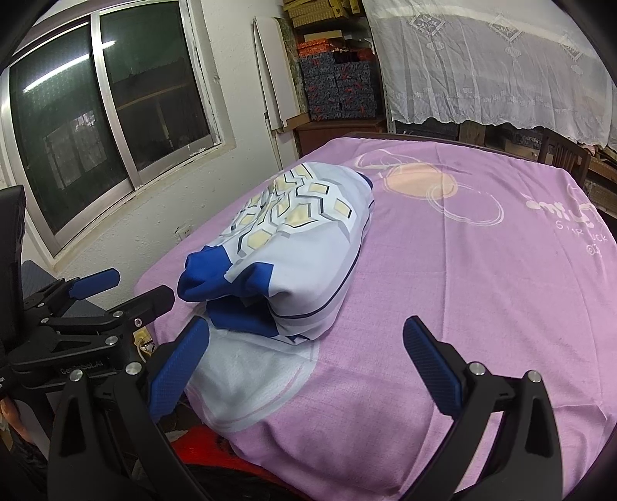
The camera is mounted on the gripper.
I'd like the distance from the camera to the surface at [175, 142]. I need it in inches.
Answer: The surface at [175, 142] sits about 40.2 inches away.
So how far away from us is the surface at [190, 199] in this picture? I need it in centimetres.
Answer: Estimated at 106.4 centimetres.
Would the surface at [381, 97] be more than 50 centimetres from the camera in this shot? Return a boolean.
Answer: true
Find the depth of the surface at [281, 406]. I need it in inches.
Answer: It's about 6.2 inches away.
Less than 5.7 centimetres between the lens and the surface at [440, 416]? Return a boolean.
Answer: false
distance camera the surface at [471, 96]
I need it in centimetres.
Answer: The depth is 77.3 centimetres.
